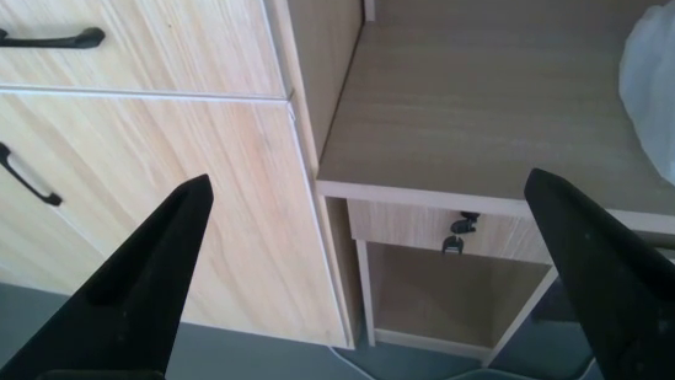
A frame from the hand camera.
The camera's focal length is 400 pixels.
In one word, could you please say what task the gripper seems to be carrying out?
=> Opening
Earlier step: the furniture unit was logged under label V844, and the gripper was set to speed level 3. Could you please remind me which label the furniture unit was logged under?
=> The furniture unit was logged under label V844.
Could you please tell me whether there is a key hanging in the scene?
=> Yes, a key is hanging from a lock.
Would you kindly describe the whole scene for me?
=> Two dark gripper fingers reach in from the bottom corners towards wooden office-style furniture. On the left is a pale wood cabinet with black handles, and next to it is a desk-like surface with a small drawer and an open compartment below. Something white and crinkled sits at the right edge, and a pale cable lies on the grey floor.
What's the depth of the drawer fronts at pixel 121,97 in this frame?
=> About 40cm.
